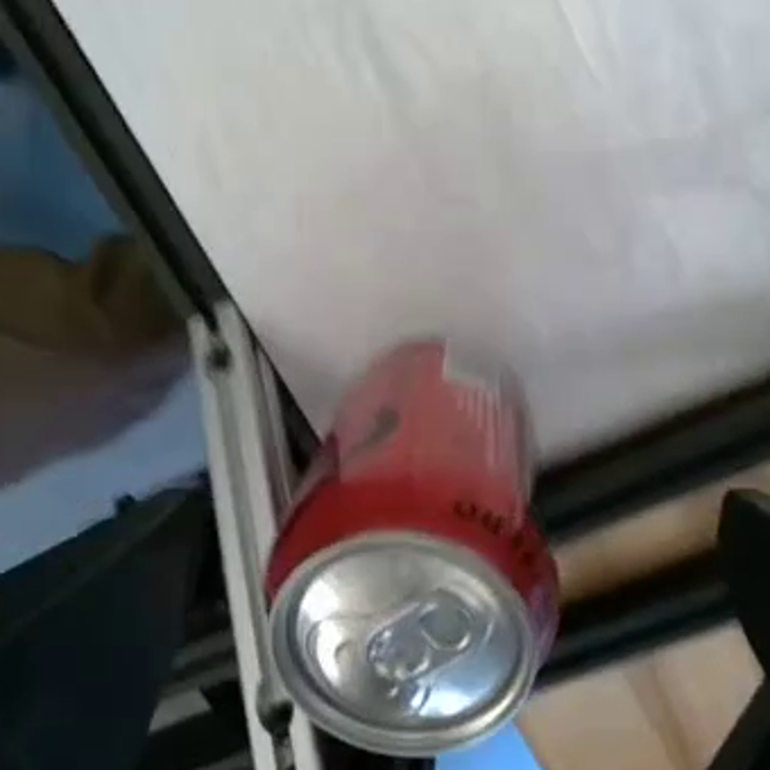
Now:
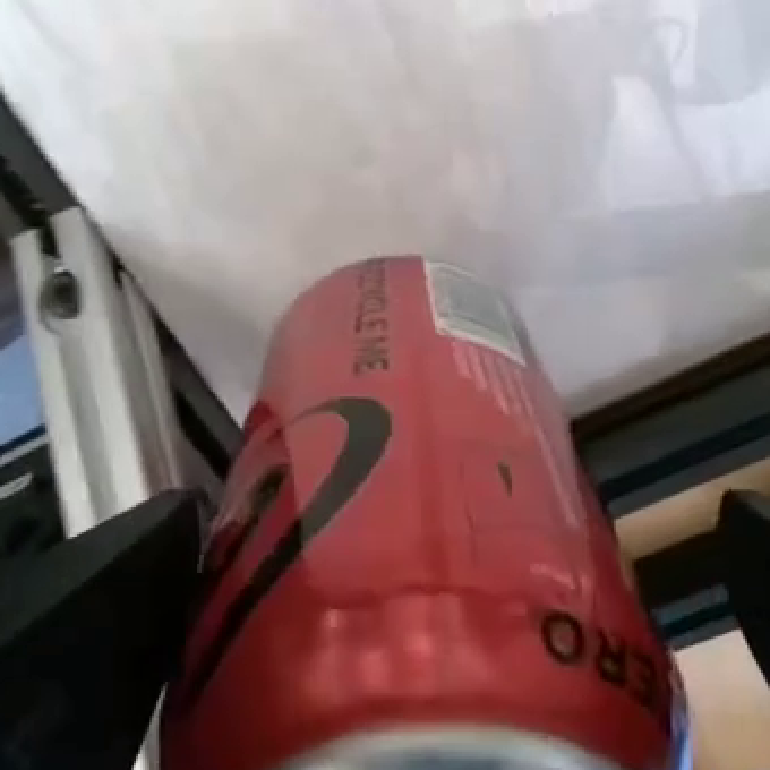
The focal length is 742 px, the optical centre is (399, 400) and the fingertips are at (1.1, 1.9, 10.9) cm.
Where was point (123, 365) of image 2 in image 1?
[256, 407]
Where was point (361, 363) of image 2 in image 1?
[393, 393]
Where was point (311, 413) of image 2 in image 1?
[366, 417]
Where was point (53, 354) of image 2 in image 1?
[212, 395]
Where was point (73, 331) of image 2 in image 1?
[226, 382]
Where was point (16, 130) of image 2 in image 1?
[199, 252]
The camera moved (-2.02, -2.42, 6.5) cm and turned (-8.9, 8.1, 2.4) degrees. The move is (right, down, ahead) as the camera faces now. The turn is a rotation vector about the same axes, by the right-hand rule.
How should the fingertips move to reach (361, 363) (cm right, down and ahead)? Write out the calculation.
In image 1: (393, 393)
Lens distortion: small
Corrected for the turn = (393, 393) rotated by (8.9, -8.1, -2.4) degrees = (284, 278)
Parallax in y = 278 - 363 = -85 px
Pixels from centre = 278 - 400 = -122 px
Depth = (focal length * move down - pixels from centre * move ahead) / parallax = (742 * (-2.42) - (-122) * 6.5) / (-85) = (-1795.64 - (-793)) / (-85) = -1002.64 / (-85) = 11.8 cm
Right of the camera = (x - centre x) * depth / focal length = (361 - 399) * 11.8 / 742 = -0.6 cm
Down from the camera = (y - centre y) * depth / focal length = (363 - 400) * 11.8 / 742 = -0.6 cm
From the fingertips = (right, down, depth) - fingertips = (-0.6, -0.6, 11.8) - (1.1, 1.9, 10.9) = (-1.7, -2.5, 0.9) cm
Is that point where the fingertips would close? no
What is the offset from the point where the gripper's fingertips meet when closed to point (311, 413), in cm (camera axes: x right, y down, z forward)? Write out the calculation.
In image 1: (366, 417)
Lens distortion: small
Corrected for the turn = (366, 417) rotated by (8.9, -8.1, -2.4) degrees = (257, 304)
Parallax in y = 304 - 413 = -109 px
Pixels from centre = 304 - 400 = -96 px
Depth = (focal length * move down - pixels from centre * move ahead) / parallax = (742 * (-2.42) - (-96) * 6.5) / (-109) = (-1795.64 - (-624)) / (-109) = -1171.64 / (-109) = 10.7 cm
Right of the camera = (x - centre x) * depth / focal length = (311 - 399) * 10.7 / 742 = -1.3 cm
Down from the camera = (y - centre y) * depth / focal length = (413 - 400) * 10.7 / 742 = 0.2 cm
From the fingertips = (right, down, depth) - fingertips = (-1.3, 0.2, 10.7) - (1.1, 1.9, 10.9) = (-2.4, -1.7, -0.2) cm
Is that point where the fingertips would close? maybe
